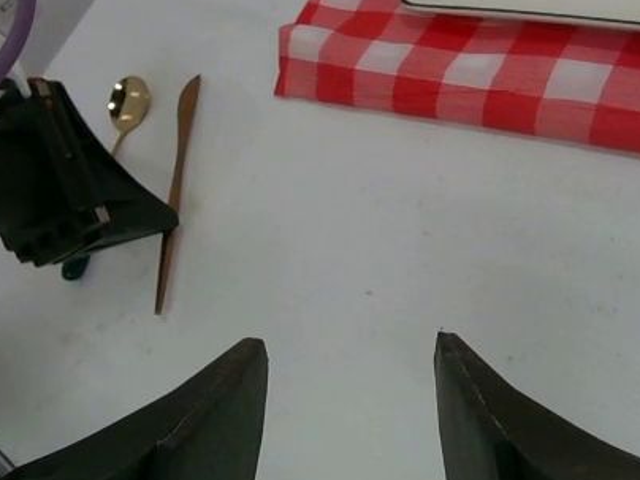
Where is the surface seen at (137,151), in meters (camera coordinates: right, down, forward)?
(-0.149, -0.072, 0.532)

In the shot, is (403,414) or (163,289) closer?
(403,414)

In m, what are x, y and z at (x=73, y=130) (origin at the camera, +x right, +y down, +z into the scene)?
(-0.145, -0.064, 0.386)

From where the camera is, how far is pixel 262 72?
1.640 feet

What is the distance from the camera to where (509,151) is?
0.366 meters

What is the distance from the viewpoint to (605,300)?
30.4 centimetres

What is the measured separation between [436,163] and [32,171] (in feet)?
0.764

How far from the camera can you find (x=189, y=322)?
1.404ft

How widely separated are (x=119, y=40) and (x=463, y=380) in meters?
0.592

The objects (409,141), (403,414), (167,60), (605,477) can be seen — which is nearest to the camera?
(605,477)

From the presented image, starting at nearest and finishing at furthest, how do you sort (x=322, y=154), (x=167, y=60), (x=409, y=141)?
1. (x=409, y=141)
2. (x=322, y=154)
3. (x=167, y=60)

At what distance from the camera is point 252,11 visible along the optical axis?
0.539 m

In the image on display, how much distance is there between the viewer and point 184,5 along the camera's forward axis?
0.590 metres

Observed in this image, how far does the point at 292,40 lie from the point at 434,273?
0.684ft

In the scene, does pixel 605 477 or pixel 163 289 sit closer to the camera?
pixel 605 477

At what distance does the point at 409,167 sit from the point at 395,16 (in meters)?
0.115

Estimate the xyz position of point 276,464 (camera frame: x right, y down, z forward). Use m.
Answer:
(-0.025, 0.128, 0.353)

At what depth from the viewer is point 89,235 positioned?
1.252ft

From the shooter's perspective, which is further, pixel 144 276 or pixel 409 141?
pixel 144 276

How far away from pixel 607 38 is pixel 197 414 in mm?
344

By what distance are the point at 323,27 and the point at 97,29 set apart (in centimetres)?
29.9

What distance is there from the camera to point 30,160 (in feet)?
1.187

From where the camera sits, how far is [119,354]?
0.445 metres
